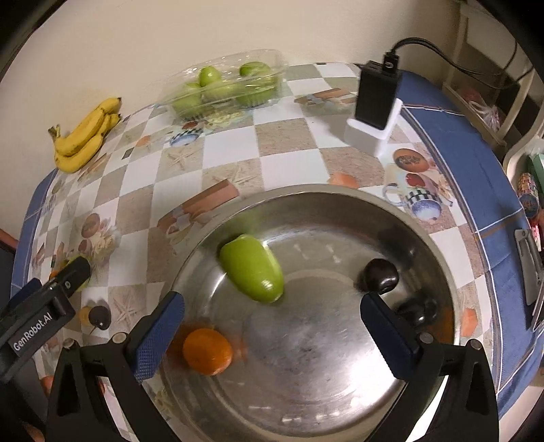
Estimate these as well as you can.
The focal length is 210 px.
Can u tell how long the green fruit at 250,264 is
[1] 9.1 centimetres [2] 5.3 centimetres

2

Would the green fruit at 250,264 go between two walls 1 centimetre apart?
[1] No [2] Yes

1

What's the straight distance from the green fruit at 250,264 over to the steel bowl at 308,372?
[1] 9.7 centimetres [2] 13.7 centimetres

1

